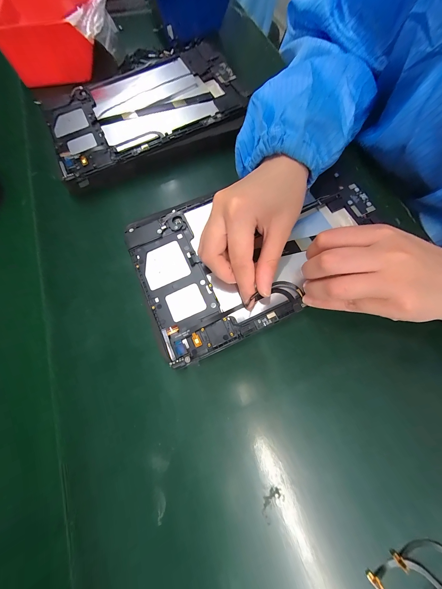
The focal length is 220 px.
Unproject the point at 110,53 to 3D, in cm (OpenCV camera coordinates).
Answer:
(-15.9, -34.7, 32.0)

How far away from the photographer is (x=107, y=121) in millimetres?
277

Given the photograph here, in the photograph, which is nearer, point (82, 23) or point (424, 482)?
point (424, 482)

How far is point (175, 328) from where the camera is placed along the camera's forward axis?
197 millimetres

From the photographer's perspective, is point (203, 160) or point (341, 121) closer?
point (341, 121)

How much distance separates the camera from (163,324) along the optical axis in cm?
20.3

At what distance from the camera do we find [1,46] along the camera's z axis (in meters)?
0.286

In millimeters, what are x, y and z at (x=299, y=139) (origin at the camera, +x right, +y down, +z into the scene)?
(63, -123, 177)

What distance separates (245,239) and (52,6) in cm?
51.2

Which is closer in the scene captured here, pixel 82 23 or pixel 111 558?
pixel 111 558

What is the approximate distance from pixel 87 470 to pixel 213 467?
19.7 centimetres

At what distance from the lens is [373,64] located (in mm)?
227

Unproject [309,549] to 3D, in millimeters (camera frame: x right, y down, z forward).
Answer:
(63, 180, 157)

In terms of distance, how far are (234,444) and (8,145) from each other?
58.9cm

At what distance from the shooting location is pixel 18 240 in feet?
0.963

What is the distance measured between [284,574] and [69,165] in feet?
1.692

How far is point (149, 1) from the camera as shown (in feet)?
1.236

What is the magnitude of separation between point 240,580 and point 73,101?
609 mm

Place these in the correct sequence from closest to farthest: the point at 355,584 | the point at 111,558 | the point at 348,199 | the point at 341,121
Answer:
the point at 355,584 < the point at 341,121 < the point at 348,199 < the point at 111,558

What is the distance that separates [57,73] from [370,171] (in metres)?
0.453

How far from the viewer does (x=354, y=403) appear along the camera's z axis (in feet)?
0.761

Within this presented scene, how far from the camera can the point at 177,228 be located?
0.232m

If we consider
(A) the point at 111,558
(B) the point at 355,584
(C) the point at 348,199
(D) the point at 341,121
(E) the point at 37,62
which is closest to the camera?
(B) the point at 355,584
